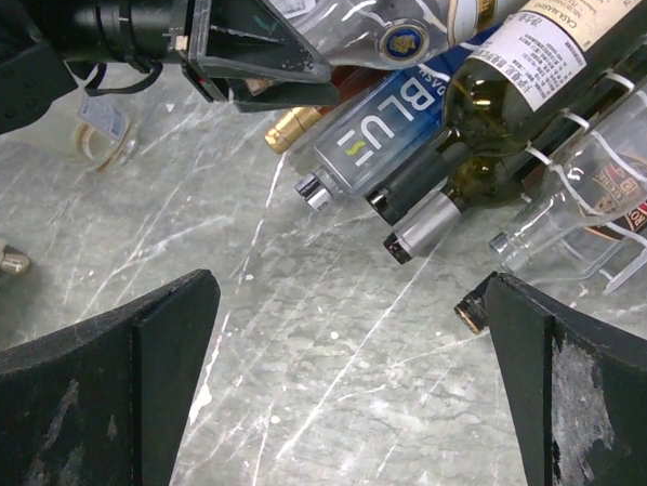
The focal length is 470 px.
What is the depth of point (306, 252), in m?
0.479
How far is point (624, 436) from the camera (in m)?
0.069
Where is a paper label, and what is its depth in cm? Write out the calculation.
Position in the image: (530, 50)
Edges: (501, 28), (562, 87)
Size in pixels = √((562 - 501)² + (87 - 28)²) = 85 px
True size ≈ 5.5 cm
Distance = focal length × true size / size in pixels = 470 × 5.5 / 85 = 30.4 cm
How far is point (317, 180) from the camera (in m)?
0.430
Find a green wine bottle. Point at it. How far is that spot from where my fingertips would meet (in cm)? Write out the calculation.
Where the fingertips would meet: pixel (350, 283), depth ≈ 14.9 cm
Green wine bottle: pixel (601, 7), depth ≈ 29.0 cm
Forward = object depth - fingertip depth = 29.0 - 14.9 = 14.1 cm
Right of the fingertips ≈ 15.0 cm
Down from the fingertips ≈ -15.4 cm
Straight-line distance = √(forward² + right² + down²) = √(14.1² + 15.0² + (-15.4)²) = 25.7 cm
